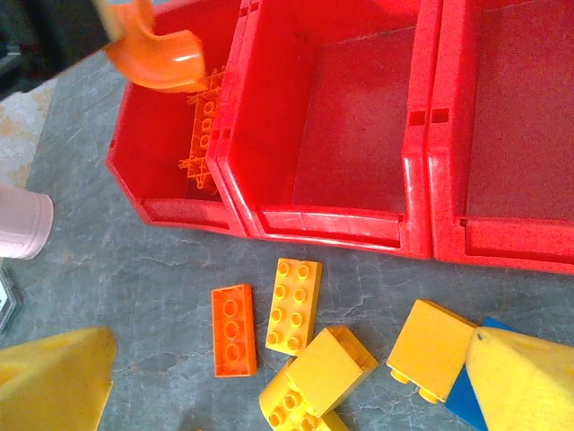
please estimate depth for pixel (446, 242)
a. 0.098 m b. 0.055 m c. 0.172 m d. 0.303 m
c. 0.172 m

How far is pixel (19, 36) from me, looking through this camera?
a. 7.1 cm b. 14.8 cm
b. 14.8 cm

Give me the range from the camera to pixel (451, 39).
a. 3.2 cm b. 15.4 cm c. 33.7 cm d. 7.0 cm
b. 15.4 cm

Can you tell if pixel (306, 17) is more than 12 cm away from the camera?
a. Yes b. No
a. Yes

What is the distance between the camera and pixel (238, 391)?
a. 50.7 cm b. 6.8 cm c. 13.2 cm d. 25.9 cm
d. 25.9 cm

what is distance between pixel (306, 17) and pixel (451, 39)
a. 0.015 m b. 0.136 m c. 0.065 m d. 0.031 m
b. 0.136 m

